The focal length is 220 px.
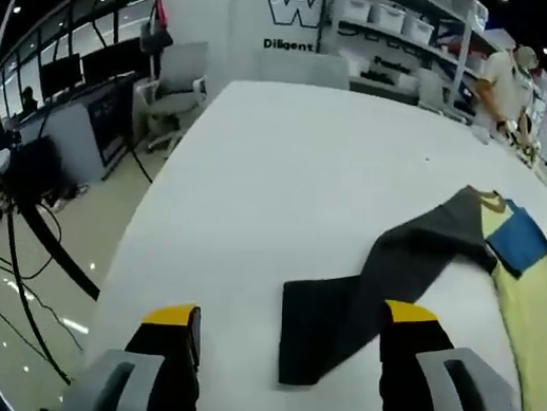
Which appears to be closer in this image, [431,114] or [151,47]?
[431,114]

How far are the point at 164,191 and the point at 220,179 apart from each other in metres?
0.075

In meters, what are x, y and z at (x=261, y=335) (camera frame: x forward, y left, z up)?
(0.143, 0.010, -0.093)

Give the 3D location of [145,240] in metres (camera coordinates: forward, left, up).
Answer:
(0.200, 0.131, -0.035)

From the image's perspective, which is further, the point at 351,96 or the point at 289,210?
the point at 351,96

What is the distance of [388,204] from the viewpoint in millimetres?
263

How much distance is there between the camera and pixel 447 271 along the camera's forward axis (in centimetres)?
18.2

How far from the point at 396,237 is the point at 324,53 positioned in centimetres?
241.7

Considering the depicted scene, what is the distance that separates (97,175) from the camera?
1.442 m

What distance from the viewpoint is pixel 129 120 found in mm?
1622

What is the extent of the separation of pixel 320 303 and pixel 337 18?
203.4 cm

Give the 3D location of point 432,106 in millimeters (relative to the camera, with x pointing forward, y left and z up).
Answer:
(1578, -1489, 955)

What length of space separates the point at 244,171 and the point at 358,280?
0.200 m

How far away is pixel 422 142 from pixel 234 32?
2247mm

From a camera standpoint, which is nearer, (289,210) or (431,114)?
(289,210)

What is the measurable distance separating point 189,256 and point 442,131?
856 millimetres

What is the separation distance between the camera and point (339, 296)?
0.160 m

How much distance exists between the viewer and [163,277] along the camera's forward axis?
6.78 inches

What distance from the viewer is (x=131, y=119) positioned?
1618 mm

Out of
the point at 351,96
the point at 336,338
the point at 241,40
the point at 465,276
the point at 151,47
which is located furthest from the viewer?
the point at 241,40

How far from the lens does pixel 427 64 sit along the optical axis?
6.474 feet

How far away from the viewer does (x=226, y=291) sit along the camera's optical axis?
169 millimetres

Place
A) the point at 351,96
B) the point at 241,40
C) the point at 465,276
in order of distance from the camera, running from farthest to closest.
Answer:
the point at 241,40, the point at 351,96, the point at 465,276
